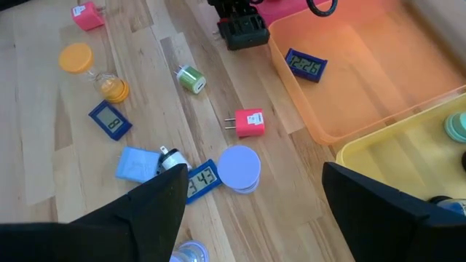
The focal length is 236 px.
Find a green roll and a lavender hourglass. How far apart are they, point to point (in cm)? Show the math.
Green roll: at (191, 80), depth ~ 35.5 cm
Lavender hourglass: at (239, 169), depth ~ 23.5 cm
Offset in the image plane ~ 13.5 cm
Depth offset = 35.5 - 23.5 = 12.0 cm
Distance = sqrt(offset in the image plane**2 + depth offset**2) = sqrt(13.5**2 + 12.0**2) = 18.1 cm
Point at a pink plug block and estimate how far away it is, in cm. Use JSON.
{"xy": [250, 122], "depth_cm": 32.0}
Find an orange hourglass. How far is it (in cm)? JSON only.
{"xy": [78, 60], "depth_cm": 30.0}
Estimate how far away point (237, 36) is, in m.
0.298
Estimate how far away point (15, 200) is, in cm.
34.9
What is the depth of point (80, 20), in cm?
41.7
